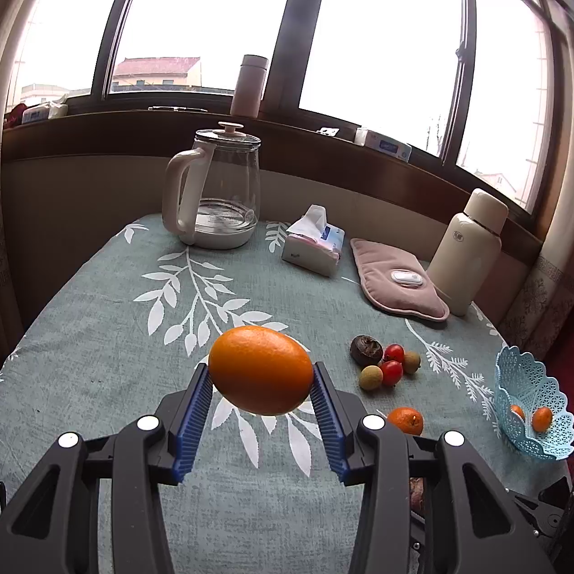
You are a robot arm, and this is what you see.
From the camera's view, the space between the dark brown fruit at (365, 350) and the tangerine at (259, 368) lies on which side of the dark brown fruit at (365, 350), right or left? Left
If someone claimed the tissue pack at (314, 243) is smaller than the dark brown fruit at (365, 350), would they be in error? Yes
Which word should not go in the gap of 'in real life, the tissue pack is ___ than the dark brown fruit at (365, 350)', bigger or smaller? Smaller
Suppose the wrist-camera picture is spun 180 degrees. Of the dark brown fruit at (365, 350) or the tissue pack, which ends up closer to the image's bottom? The tissue pack
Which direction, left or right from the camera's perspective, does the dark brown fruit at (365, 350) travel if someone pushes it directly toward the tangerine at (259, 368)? Left
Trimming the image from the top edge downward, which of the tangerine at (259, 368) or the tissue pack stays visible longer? The tangerine
